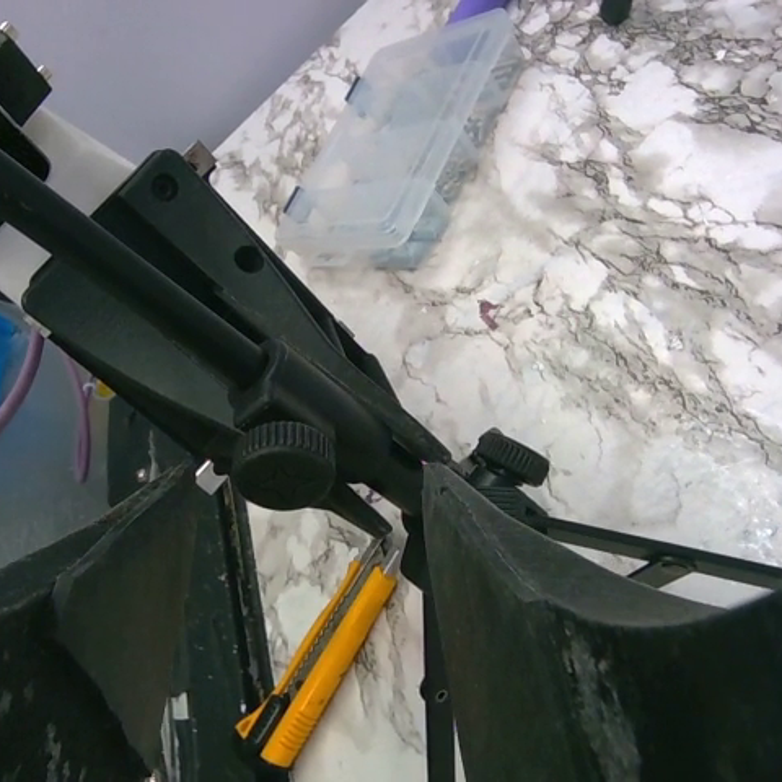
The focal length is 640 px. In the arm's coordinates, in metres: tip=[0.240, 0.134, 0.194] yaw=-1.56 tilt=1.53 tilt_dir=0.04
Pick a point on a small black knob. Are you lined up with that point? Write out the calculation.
Small black knob: pixel (282, 471)
Where the gripper would land if lowered straight down: (307, 479)
Gap right in the picture ≈ 0.007 m (measured parallel to the ground, though from here the point appears left of the landing spot)
Gap up in the picture ≈ -0.008 m
Picture right, in the arm's axes = (cos(yaw), sin(yaw)) = (cos(-1.56), sin(-1.56)) = (0.011, -1.000)
Picture up, in the arm's axes = (-sin(yaw), cos(yaw)) = (1.000, 0.011)
Move = gap right × picture right + gap up × picture up = 0.007 × (0.011, -1.000) + (-0.008) × (1.000, 0.011) = (-0.008, -0.007) m
Goal = tip + move = (0.240, 0.134) + (-0.008, -0.007) = (0.232, 0.127) m
Length of the move = √((-0.008)² + (-0.007)²) = 0.011 m
Lined up (within 0.02 m)? 0.011 < 0.02, so yes
